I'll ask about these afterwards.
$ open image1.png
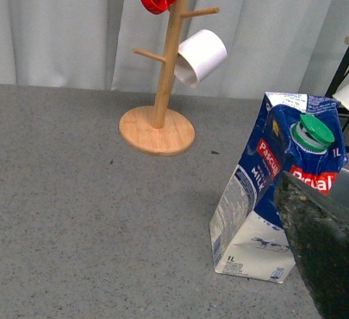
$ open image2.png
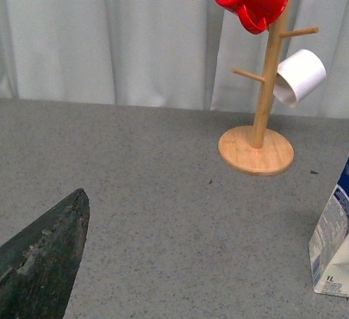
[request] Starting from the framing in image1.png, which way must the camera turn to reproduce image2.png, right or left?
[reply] left
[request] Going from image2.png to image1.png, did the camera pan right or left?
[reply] right
